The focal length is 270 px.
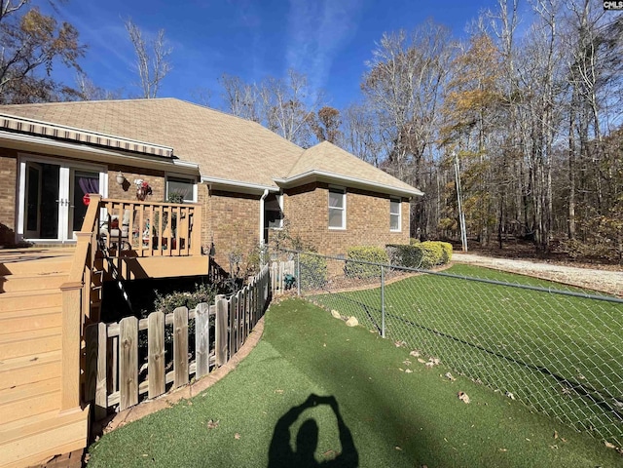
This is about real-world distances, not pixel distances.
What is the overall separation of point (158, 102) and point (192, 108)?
5.18ft

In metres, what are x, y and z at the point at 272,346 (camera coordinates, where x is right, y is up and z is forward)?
(-0.62, -1.77, 4.29)

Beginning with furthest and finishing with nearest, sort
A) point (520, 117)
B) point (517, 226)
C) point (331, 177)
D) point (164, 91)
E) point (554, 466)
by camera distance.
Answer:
point (517, 226) > point (164, 91) > point (520, 117) > point (331, 177) > point (554, 466)

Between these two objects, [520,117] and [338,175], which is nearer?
[338,175]

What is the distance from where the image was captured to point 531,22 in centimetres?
1631

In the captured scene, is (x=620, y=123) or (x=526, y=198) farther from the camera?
(x=526, y=198)

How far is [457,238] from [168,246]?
96.3 ft

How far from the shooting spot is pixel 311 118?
28.9 metres

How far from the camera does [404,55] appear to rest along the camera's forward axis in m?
22.6

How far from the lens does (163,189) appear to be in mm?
8070

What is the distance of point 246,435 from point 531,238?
1204 inches

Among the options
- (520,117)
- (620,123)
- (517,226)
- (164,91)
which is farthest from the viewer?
(517,226)

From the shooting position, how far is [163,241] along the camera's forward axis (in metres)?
5.97

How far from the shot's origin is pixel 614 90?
13.8 m

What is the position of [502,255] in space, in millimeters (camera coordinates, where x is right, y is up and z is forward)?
(11688, -1338, 16641)

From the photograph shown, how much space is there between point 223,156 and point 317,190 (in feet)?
12.7

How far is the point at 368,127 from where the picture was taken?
29250 mm

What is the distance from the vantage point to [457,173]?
20.6 metres

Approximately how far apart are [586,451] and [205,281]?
7.59m

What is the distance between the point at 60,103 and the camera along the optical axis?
885 centimetres

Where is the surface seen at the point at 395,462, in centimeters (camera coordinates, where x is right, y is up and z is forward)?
(68, -183, 219)

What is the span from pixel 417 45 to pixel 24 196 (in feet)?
88.5

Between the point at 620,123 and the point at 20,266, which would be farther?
the point at 620,123
